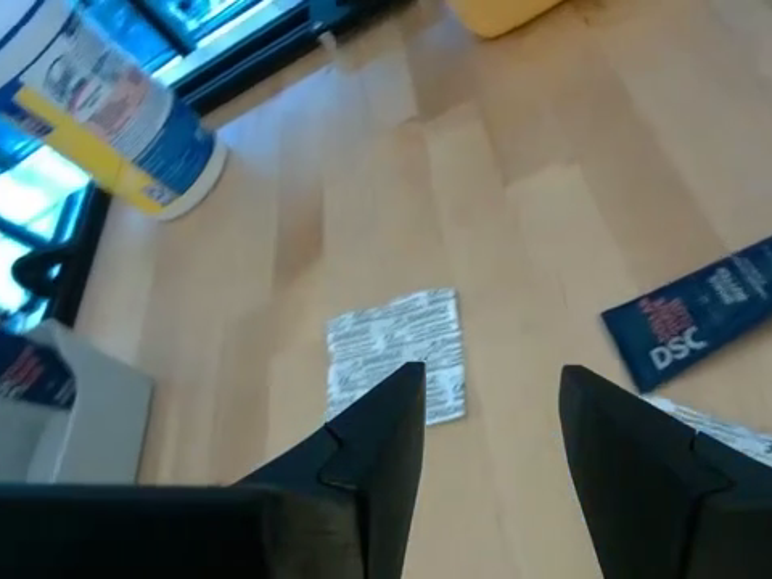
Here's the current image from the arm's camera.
[INFO] sideways offset of the silvery bandage packet at pixel (401, 332) from fingertips: Left by 37 millimetres
[INFO] fingers to the silvery bandage packet at pixel (401, 332) forward along the tool axis: 193 millimetres
